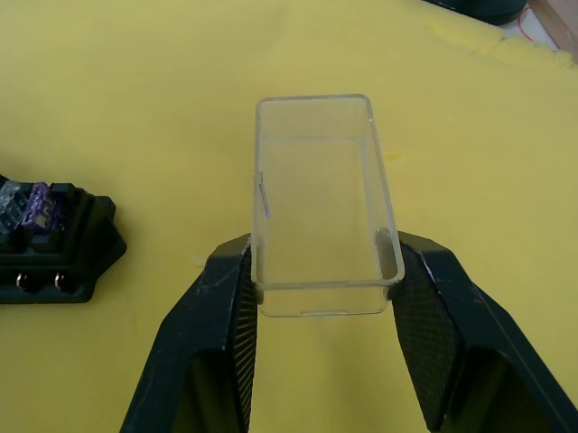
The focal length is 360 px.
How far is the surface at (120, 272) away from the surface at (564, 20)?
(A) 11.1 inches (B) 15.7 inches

B

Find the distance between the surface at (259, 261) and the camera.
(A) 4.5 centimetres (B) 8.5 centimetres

B

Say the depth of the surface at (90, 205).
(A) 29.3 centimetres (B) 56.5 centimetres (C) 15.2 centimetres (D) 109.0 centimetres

C

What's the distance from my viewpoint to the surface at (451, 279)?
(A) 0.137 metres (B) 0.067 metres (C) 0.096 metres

B

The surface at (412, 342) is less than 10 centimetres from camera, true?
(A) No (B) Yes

B

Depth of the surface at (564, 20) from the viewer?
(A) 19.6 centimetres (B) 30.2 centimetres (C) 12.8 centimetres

B

